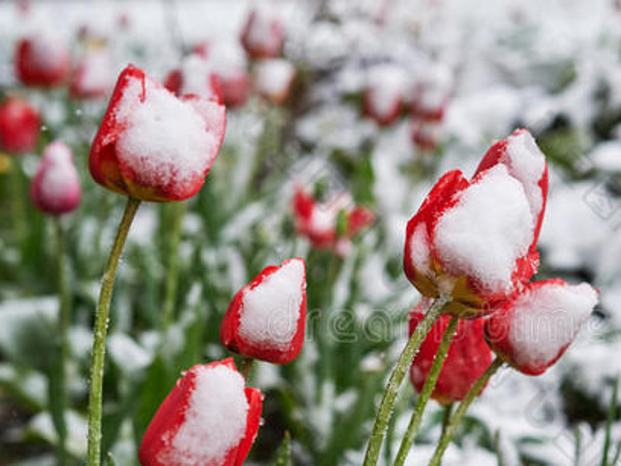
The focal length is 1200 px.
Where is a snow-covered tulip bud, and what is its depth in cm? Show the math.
Location: (156, 140)
Opposite edges: (89, 156), (226, 128)
Apparent size = sqrt((226 - 89)^2 + (156 - 128)^2) = 140 px
Physical size: about 4.7 cm
Depth = focal length * physical size / apparent size = 1200 * 4.7 / 140 = 40.3 cm
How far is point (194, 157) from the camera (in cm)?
40.7
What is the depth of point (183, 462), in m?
0.37
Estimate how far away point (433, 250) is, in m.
0.38
